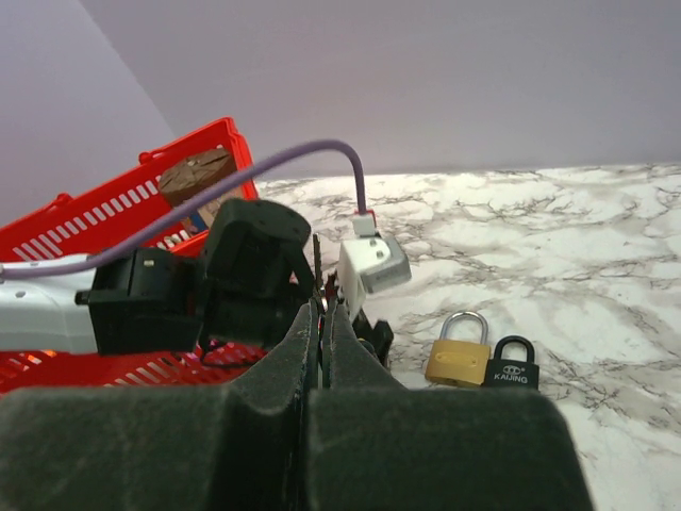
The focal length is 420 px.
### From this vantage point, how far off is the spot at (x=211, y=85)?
About 84.5 cm.

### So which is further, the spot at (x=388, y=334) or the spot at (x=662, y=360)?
The spot at (x=662, y=360).

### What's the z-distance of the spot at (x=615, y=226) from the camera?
About 55.1 cm.

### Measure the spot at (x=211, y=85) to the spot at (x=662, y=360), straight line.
About 85.9 cm.

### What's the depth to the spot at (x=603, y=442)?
About 38.2 cm.

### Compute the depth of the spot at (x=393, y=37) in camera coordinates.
About 62.8 cm.

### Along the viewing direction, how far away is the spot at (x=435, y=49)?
About 61.6 cm.

